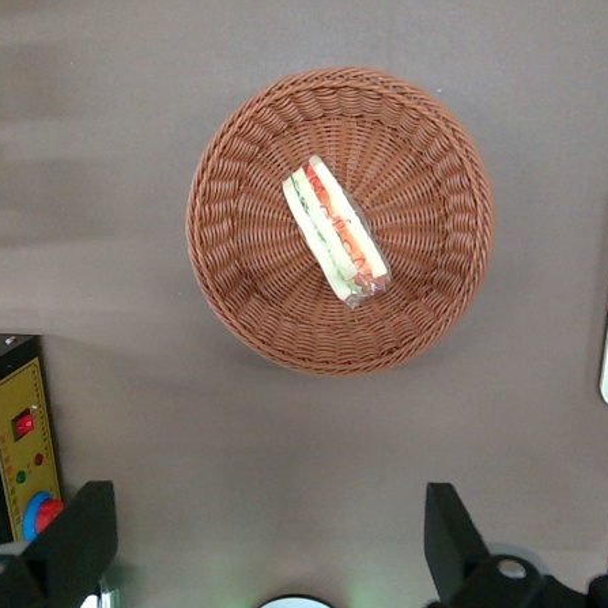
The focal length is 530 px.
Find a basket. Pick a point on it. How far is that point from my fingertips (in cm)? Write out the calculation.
Where the fingertips would meet: pixel (274, 490), depth ≈ 16.3 cm
Basket: pixel (396, 150), depth ≈ 52.0 cm
Ahead = object depth - fingertip depth = 52.0 - 16.3 = 35.7 cm
Right of the fingertips ≈ 9.4 cm
Down from the fingertips ≈ -22.1 cm
Total distance = sqrt(ahead^2 + right^2 + down^2) = sqrt(35.7^2 + 9.4^2 + (-22.1)^2) = 43.0 cm
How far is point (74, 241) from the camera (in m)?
0.579
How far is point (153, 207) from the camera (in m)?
0.563
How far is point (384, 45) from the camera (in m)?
0.505
